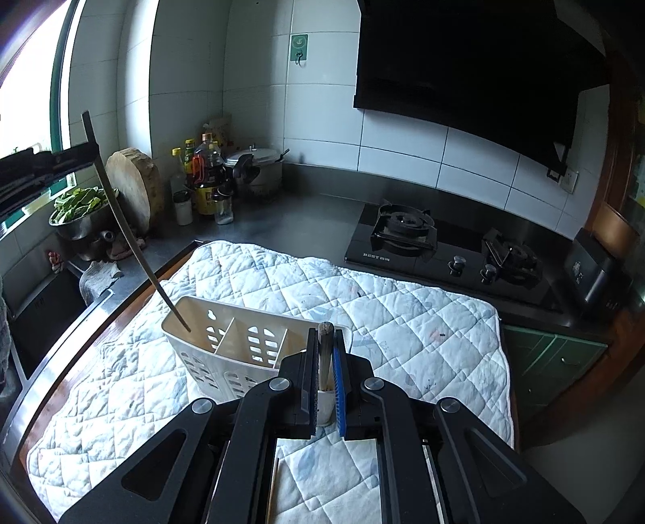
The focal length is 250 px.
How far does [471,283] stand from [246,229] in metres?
0.671

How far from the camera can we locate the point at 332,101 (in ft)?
2.592

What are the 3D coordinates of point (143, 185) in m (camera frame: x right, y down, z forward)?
(-0.488, -0.246, 0.522)

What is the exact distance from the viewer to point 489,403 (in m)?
0.291

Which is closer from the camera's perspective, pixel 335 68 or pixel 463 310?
pixel 463 310

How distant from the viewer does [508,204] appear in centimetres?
79.0

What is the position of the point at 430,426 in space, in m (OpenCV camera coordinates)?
(0.035, 0.049, 0.063)

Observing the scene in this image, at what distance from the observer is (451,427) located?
5.5 centimetres

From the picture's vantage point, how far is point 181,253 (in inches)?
24.14

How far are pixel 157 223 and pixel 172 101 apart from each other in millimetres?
470

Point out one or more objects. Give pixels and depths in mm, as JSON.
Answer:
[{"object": "steel pressure cooker", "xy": [257, 168], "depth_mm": 796}, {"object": "round wooden chopping block", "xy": [131, 186], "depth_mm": 548}, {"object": "white quilted cloth", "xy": [382, 305], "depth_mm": 465}, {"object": "worktop", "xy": [283, 217], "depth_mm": 805}, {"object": "black gas hob", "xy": [444, 246], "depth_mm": 741}]

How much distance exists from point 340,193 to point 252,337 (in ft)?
2.730

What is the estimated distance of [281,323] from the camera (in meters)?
0.250

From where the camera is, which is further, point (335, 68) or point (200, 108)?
point (200, 108)

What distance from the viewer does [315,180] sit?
3.199ft

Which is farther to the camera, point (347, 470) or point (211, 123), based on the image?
point (211, 123)

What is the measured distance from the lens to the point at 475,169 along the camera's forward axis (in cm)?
77.0

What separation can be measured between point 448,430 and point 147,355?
17.21 inches
